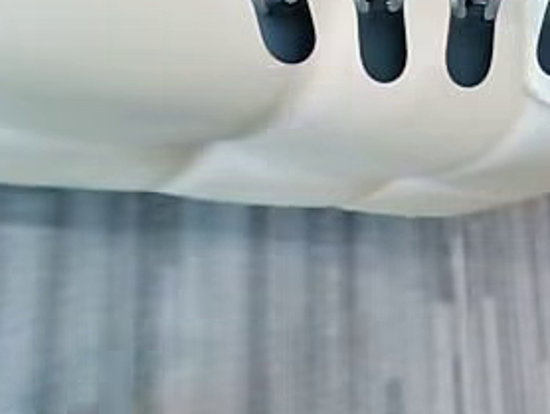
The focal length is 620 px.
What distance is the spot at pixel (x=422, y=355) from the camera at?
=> 82.8 centimeters
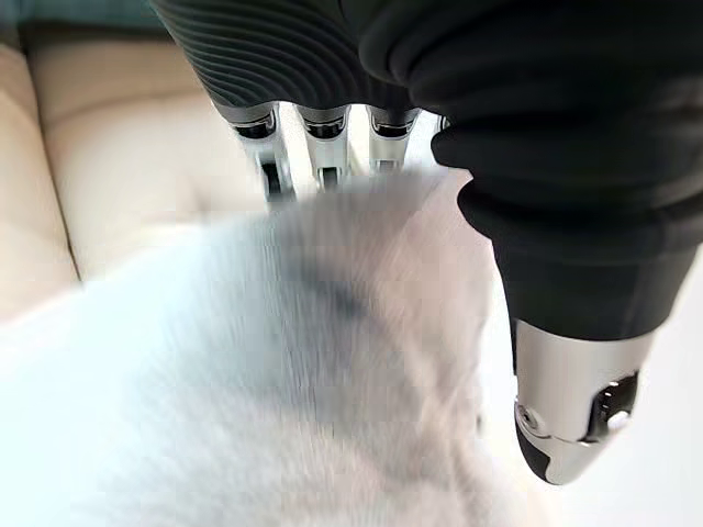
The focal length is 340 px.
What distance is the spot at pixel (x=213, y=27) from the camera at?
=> 6.7 centimeters
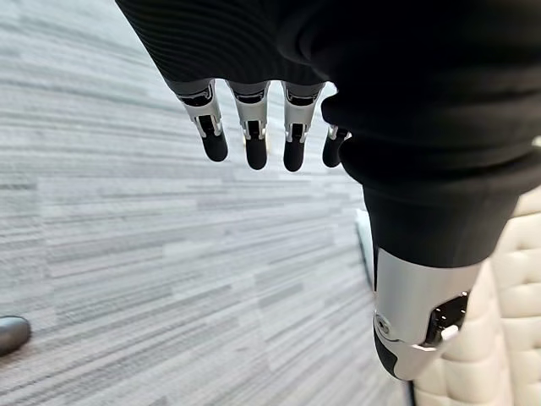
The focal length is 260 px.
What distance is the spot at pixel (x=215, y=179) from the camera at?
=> 77.9 centimeters
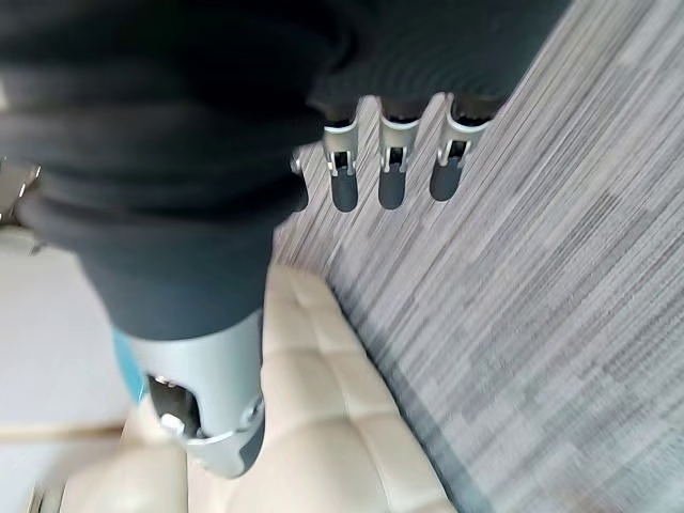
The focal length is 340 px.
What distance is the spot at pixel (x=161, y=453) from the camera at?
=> 103.3 centimeters
